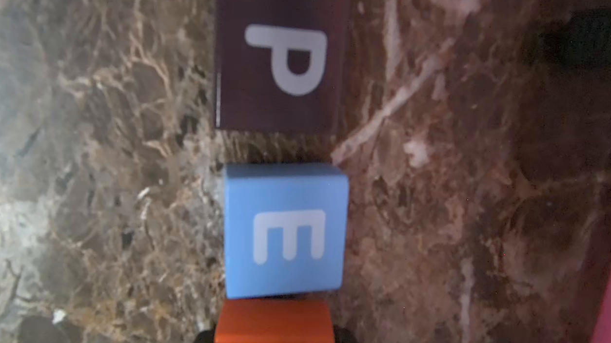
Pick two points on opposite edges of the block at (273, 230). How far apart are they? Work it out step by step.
Real size ~ 3.0 cm
Edges: (224, 231), (346, 229)
Size in the image = sqrt((346 - 224)**2 + (231 - 229)**2) = 122 px
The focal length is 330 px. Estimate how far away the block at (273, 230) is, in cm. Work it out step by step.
Depth = focal length * real size / size in the image = 330 * 3.0 / 122 = 8.1 cm
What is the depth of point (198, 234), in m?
0.093
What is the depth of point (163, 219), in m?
0.090
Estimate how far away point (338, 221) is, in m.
0.083
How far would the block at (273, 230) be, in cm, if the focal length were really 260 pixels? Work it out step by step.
Depth = focal length * real size / size in the image = 260 * 3.0 / 122 = 6.4 cm
